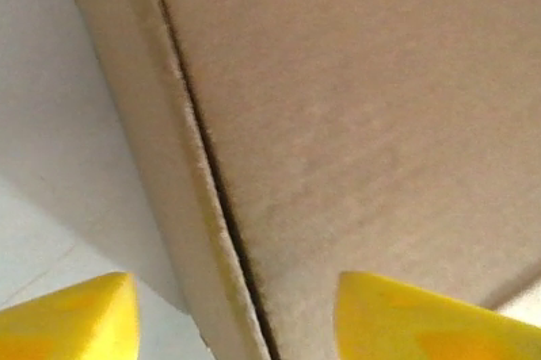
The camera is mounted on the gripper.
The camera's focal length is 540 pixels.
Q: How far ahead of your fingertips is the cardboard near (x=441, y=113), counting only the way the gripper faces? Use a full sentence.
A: Only counting the approach direction, the cardboard near (x=441, y=113) is forward of the fingertip plane by 35 millimeters.
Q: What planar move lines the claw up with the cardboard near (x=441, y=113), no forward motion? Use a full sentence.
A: Aiming the tool tip at the cardboard near (x=441, y=113) without moving forward requires 45 millimeters to the right and 20 millimeters up.
